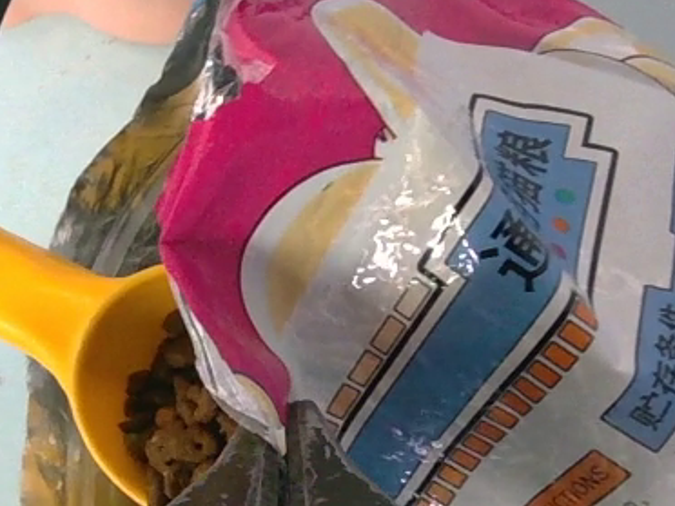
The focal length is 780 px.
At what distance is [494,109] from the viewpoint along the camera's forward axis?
14.4cm

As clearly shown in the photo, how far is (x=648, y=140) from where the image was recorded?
14.8 centimetres

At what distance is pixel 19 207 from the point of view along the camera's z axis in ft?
1.319

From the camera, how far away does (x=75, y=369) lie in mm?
156

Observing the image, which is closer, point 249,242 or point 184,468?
point 249,242

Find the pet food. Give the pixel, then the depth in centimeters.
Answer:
[173, 412], 16.0 centimeters

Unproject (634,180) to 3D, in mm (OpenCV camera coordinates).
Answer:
(52, -12, 142)

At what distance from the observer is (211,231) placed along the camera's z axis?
5.14 inches

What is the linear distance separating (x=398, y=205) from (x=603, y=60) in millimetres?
60

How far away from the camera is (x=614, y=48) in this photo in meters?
0.163

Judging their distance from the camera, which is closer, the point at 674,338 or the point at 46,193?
the point at 674,338

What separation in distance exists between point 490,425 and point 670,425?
30 millimetres

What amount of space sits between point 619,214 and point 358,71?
5.1 cm

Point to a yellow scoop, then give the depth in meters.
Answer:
(55, 312), 0.161 meters

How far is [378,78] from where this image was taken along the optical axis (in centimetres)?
13.7

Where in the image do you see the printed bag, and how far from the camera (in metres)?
[635,303], 0.133 metres

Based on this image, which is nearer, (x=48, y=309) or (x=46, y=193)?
(x=48, y=309)

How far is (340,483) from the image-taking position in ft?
0.326

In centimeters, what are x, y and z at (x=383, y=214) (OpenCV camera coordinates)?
(0.7, -0.6, 13.0)

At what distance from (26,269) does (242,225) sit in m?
0.061
